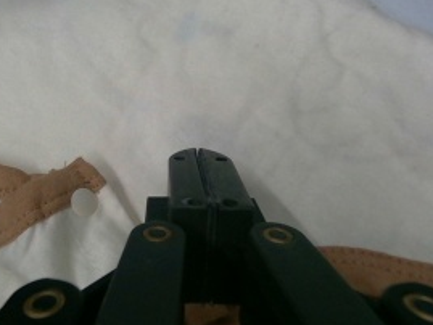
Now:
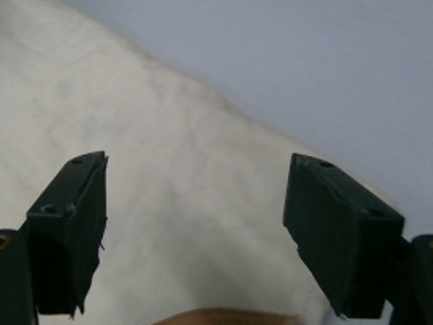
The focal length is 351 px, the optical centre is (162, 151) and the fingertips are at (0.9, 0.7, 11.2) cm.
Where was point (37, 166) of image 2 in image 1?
[125, 67]
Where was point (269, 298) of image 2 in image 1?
[430, 246]
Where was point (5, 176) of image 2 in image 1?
[88, 75]
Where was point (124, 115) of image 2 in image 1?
[234, 12]
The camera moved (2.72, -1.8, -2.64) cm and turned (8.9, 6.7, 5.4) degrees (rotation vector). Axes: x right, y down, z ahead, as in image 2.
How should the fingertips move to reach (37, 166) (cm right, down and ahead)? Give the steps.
In image 1: (125, 67)
Lens distortion: small
With the camera's turn undone = (125, 67) rotated by (-8.9, -6.7, -5.4) degrees = (79, 128)
Disparity in x = 79 - 37 = 42 px
Pixels from centre = 79 - 162 = -83 px
Depth = (focal length * move right - pixels from centre * move ahead) / disparity = (351 * 2.72 - (-83) * (-2.64)) / 42 = (954.72 - 219.12) / 42 = 735.6 / 42 = 17.5 cm
Right of the camera = (x - centre x) * depth / focal length = (37 - 162) * 17.5 / 351 = -6.2 cm
Down from the camera = (y - centre y) * depth / focal length = (166 - 151) * 17.5 / 351 = 0.7 cm
Offset = (right, down, depth) - fingertips = (-6.2, 0.7, 17.5) - (0.9, 0.7, 11.2) = (-7.1, 0.0, 6.3) cm
Would closing now pinch that exact spot? no
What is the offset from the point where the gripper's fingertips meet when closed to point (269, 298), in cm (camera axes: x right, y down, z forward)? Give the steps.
In image 1: (430, 246)
Lens distortion: small
With the camera's turn undone = (430, 246) rotated by (-8.9, -6.7, -5.4) degrees = (391, 274)
Disparity in x = 391 - 269 = 122 px
Pixels from centre = 391 - 162 = 229 px
Depth = (focal length * move right - pixels from centre * move ahead) / disparity = (351 * 2.72 - 229 * (-2.64)) / 122 = (954.72 - (-604.56)) / 122 = 1559.28 / 122 = 12.8 cm
Right of the camera = (x - centre x) * depth / focal length = (269 - 162) * 12.8 / 351 = 3.9 cm
Down from the camera = (y - centre y) * depth / focal length = (298 - 151) * 12.8 / 351 = 5.4 cm
Offset = (right, down, depth) - fingertips = (3.9, 5.4, 12.8) - (0.9, 0.7, 11.2) = (3.0, 4.7, 1.6) cm
Would closing now pinch that exact spot? no
